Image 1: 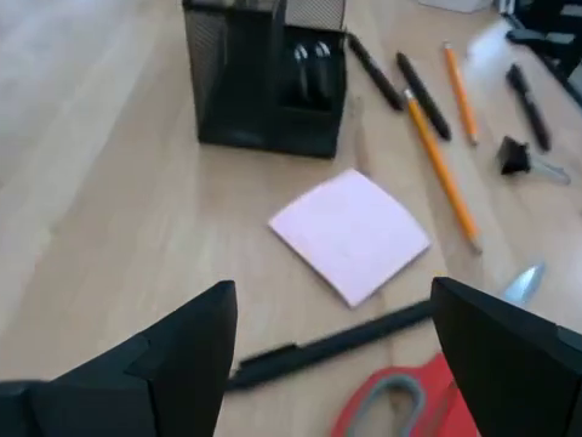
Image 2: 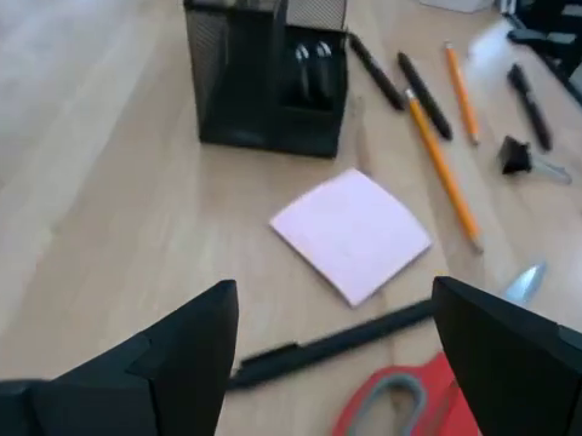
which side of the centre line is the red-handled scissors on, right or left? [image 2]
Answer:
Right
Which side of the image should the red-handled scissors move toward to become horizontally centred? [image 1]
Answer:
Left
